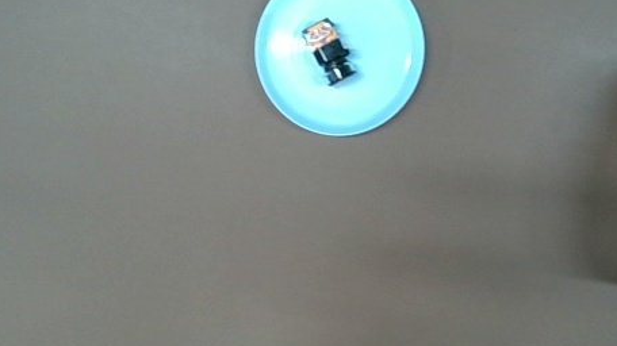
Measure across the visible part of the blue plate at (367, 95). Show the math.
Real span ≈ 18.8 cm
Edges: (255, 49), (425, 49)
Apparent span = 425 − 255 = 170 px
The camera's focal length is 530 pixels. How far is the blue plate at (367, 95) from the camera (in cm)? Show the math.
Depth = focal length × real span / apparent span = 530 × 18.8 / 170 = 58.6 cm
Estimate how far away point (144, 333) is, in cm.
67.3
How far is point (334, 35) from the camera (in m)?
0.570
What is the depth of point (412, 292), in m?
0.645
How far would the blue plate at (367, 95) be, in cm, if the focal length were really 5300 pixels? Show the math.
Depth = focal length × real span / apparent span = 5300 × 18.8 / 170 = 586.1 cm
